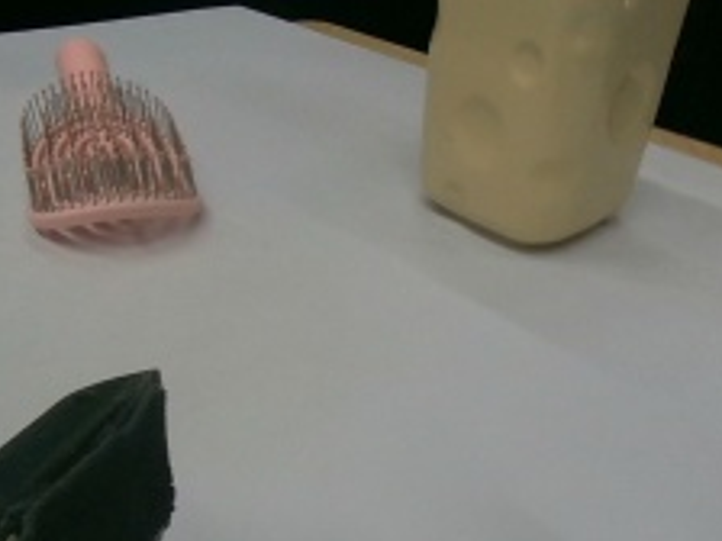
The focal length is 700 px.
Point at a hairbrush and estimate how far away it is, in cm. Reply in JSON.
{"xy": [104, 165], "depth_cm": 29.8}
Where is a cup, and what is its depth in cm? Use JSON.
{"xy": [549, 98], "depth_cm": 26.9}
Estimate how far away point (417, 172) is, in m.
0.38
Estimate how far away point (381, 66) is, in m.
0.54
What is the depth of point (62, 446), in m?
0.07
